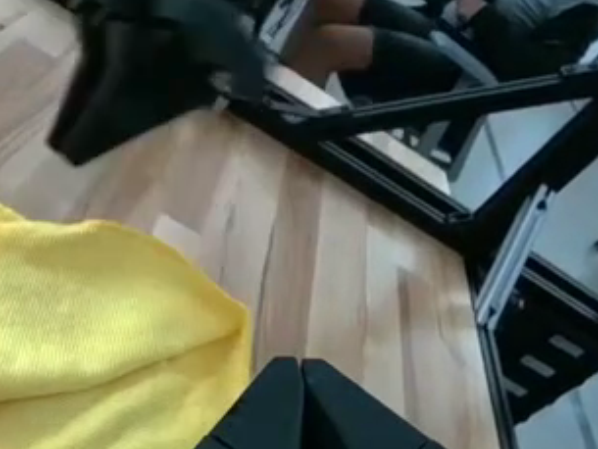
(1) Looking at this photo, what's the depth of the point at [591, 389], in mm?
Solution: about 2782 mm
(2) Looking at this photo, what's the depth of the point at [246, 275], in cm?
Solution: about 45.9 cm
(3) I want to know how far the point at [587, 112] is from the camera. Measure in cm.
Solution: about 60.8 cm
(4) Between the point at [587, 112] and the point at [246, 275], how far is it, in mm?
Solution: about 363 mm
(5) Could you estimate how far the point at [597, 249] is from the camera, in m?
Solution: about 3.756 m
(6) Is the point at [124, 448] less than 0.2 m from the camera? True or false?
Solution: false
